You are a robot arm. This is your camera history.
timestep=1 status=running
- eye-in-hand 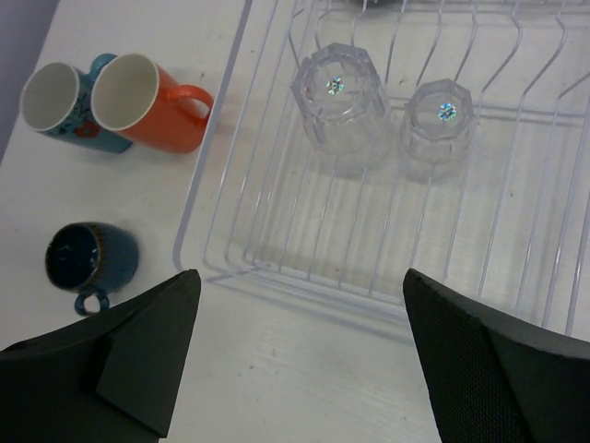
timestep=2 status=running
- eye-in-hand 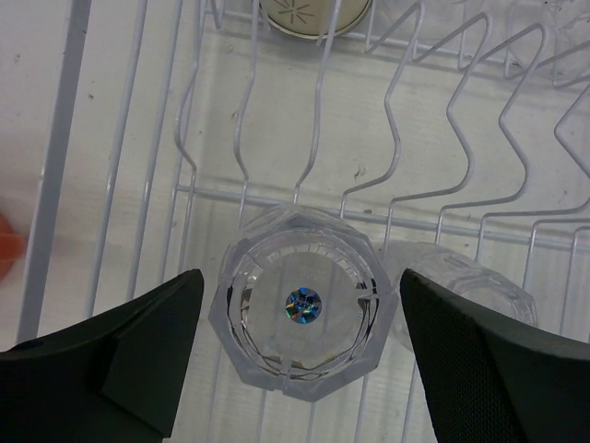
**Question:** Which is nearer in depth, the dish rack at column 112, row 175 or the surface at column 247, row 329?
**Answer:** The surface at column 247, row 329

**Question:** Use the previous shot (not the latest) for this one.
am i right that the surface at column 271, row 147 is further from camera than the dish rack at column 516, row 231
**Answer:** Yes

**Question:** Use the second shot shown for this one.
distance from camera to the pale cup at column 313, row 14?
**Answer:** 0.196 m

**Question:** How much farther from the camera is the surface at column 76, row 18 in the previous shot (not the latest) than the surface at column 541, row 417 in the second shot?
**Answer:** 0.475 m

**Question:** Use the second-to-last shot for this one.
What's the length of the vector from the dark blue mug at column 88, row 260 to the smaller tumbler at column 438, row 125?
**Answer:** 0.396 m

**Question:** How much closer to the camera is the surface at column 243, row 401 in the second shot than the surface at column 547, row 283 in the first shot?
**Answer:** 0.068 m

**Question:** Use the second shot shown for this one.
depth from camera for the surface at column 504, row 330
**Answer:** 0.083 m

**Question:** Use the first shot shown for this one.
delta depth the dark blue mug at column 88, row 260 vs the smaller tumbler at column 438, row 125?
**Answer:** 0.152 m

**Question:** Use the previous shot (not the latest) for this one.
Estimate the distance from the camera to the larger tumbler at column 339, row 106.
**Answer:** 0.269 m

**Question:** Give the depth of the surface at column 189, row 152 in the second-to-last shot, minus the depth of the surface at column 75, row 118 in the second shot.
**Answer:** 0.202 m

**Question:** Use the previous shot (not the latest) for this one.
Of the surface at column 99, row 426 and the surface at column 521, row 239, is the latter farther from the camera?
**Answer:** Yes

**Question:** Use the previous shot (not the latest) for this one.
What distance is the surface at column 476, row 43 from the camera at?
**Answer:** 0.356 m

